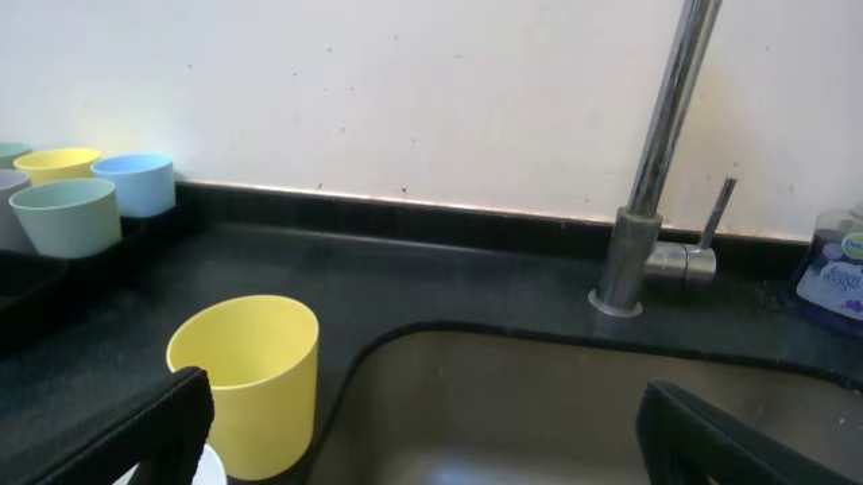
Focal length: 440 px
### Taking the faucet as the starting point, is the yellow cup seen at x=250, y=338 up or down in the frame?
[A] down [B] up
[A]

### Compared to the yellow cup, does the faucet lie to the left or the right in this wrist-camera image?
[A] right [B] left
[A]

